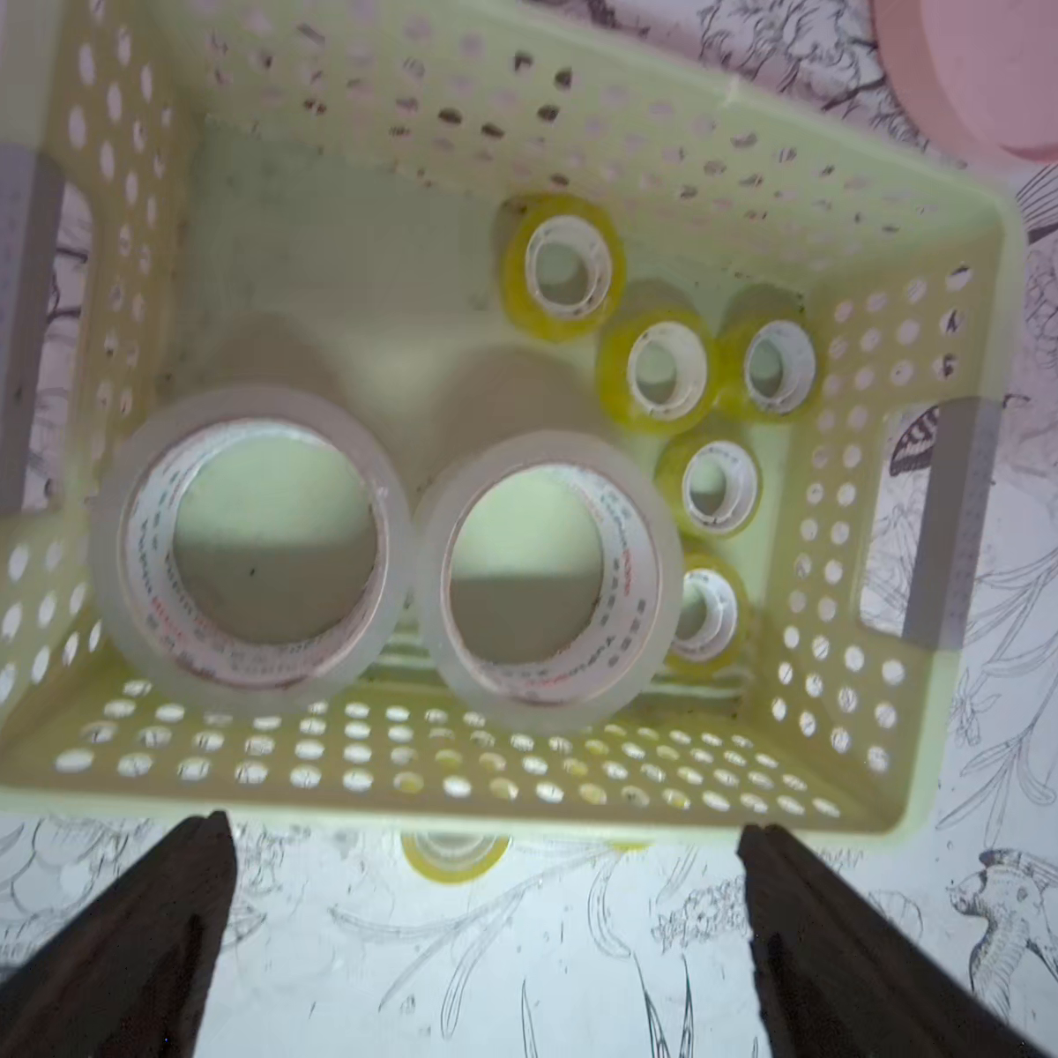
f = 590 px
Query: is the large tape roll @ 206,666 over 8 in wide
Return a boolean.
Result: false
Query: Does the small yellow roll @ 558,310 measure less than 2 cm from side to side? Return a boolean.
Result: false
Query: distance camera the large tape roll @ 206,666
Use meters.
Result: approximately 0.191 m
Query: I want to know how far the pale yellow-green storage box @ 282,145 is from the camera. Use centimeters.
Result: approximately 22.2 cm
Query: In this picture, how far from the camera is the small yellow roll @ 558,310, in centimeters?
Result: approximately 23.5 cm
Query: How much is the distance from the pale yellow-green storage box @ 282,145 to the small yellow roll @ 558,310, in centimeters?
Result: approximately 11.8 cm
